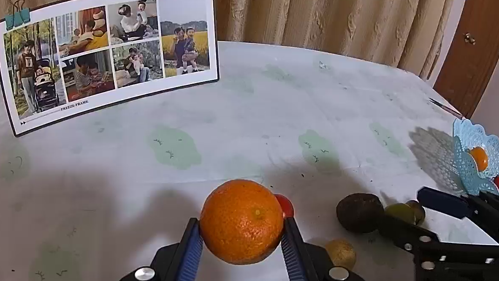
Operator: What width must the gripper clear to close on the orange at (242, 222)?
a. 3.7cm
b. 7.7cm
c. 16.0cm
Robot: a. 3.7cm
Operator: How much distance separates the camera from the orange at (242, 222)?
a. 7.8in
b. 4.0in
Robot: b. 4.0in
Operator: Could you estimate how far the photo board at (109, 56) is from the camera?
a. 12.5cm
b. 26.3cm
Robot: b. 26.3cm
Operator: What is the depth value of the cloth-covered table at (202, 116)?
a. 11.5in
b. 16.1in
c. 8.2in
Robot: a. 11.5in
